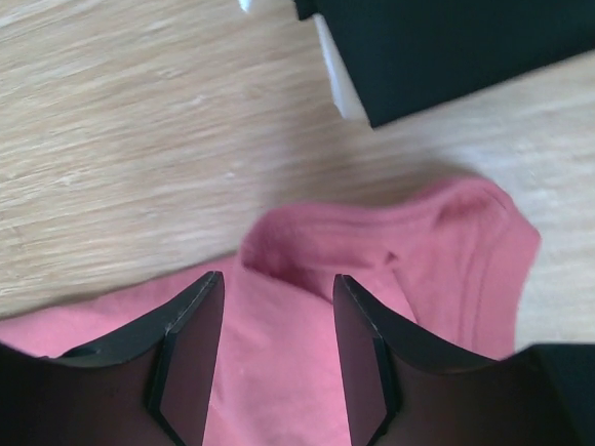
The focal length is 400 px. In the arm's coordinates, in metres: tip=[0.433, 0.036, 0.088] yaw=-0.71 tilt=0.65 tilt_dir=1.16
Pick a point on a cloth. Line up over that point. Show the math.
Cloth: at (444, 257)
Where the gripper would land: (303, 239)
Offset right in the picture ≈ 0.071 m
Offset up in the picture ≈ -0.007 m
Picture right, in the arm's axes = (cos(yaw), sin(yaw)) = (cos(-0.71), sin(-0.71)) = (0.758, -0.652)
Picture up, in the arm's axes = (-sin(yaw), cos(yaw)) = (0.652, 0.758)
Move = offset right × picture right + offset up × picture up = 0.071 × (0.758, -0.652) + (-0.007) × (0.652, 0.758) = (0.049, -0.052) m
New position = tip + move = (0.433, 0.036) + (0.049, -0.052) = (0.482, -0.016) m
Distance to move = √(0.049² + (-0.052)²) = 0.071 m
Lined up before moving (within 0.02 m)? 0.071 ≥ 0.02, so no
